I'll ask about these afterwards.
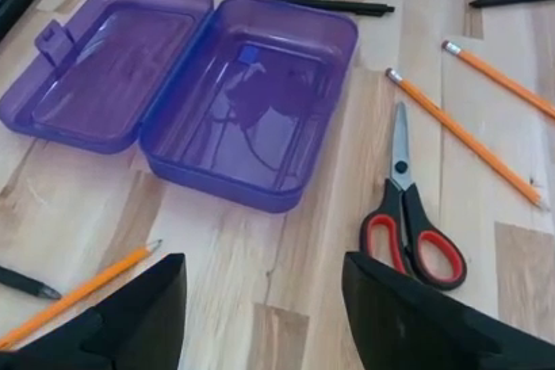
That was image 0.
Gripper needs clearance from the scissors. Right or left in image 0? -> left
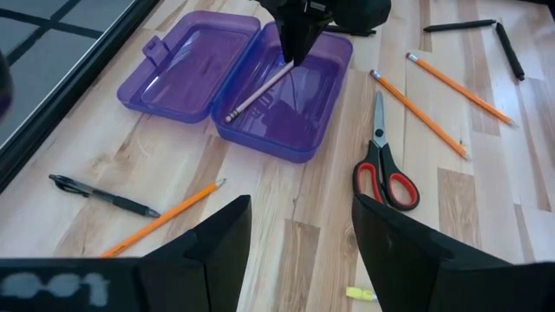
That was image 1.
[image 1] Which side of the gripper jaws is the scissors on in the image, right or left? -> right
